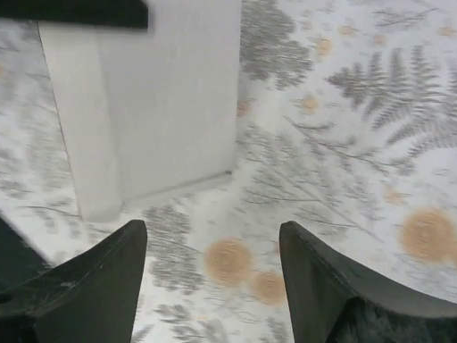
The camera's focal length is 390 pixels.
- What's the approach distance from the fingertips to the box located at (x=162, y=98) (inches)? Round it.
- Approximately 4 in
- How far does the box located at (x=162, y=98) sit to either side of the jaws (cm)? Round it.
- Left 3 cm
